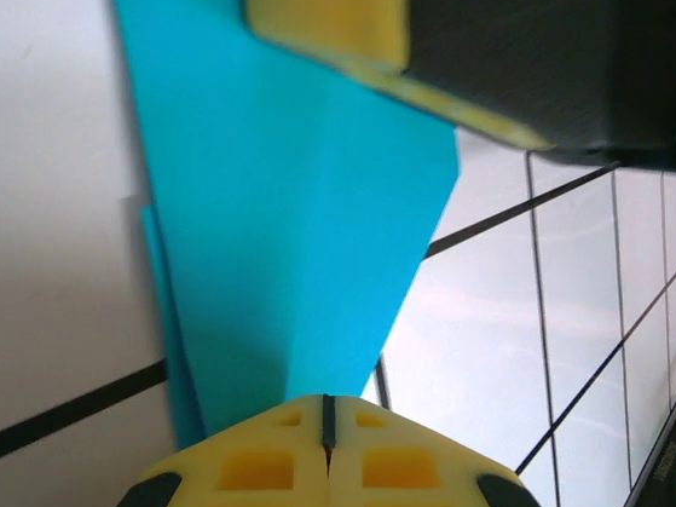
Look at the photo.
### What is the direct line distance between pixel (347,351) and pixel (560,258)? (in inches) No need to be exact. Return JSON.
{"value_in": 5}

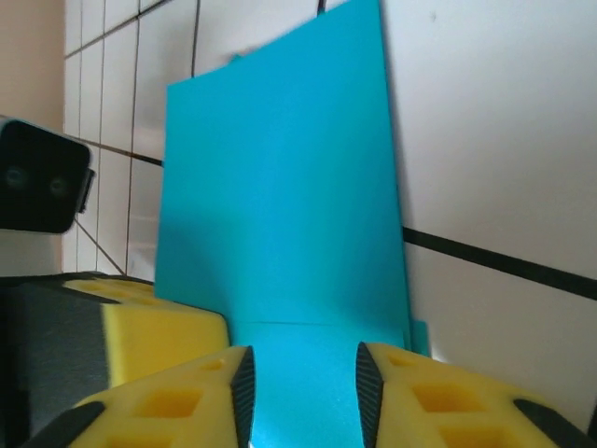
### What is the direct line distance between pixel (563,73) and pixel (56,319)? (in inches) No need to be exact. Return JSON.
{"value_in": 6}

